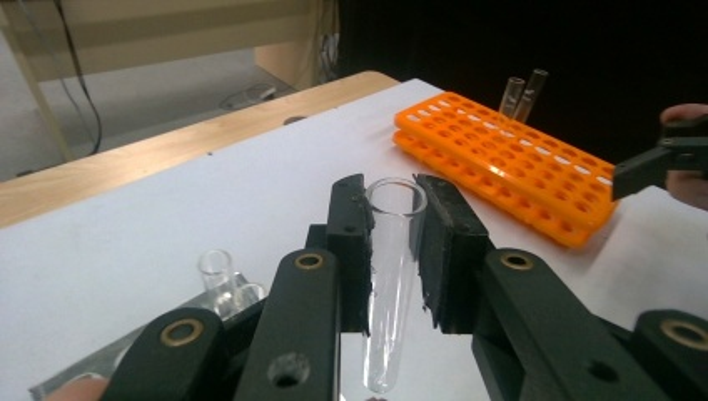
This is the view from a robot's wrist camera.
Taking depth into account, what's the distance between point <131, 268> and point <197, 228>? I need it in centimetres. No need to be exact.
6 cm
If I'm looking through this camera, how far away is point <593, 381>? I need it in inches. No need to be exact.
2 in
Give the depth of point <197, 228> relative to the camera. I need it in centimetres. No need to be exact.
33 cm
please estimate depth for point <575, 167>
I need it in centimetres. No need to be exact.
39 cm
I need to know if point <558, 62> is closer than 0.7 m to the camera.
No
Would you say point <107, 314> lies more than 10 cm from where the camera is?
Yes
